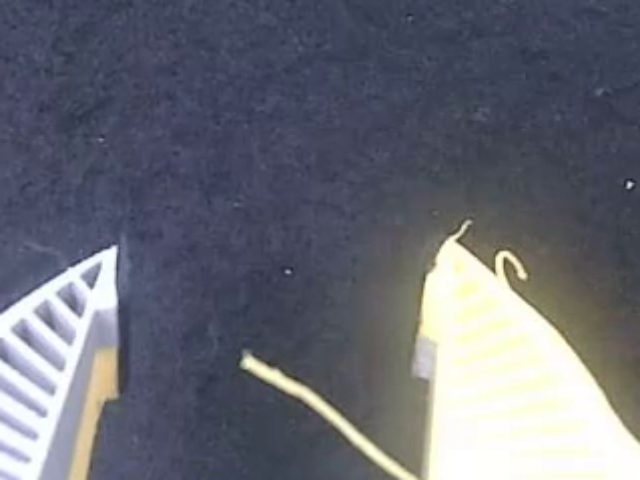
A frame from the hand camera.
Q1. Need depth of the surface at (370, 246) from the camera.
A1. 19.8 cm

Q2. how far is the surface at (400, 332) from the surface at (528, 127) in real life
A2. 6.0 cm

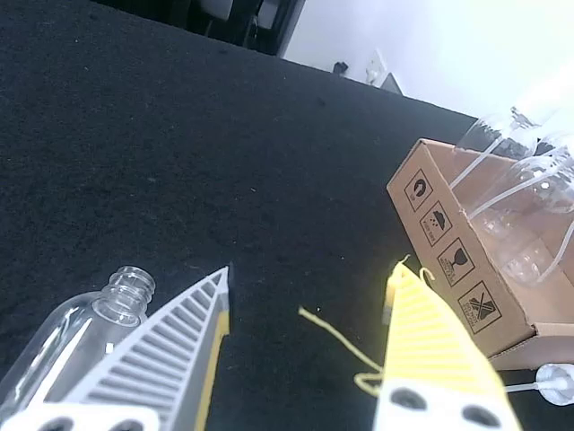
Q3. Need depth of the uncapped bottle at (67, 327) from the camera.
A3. 18.7 cm

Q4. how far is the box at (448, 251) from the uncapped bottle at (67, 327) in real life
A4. 23.6 cm

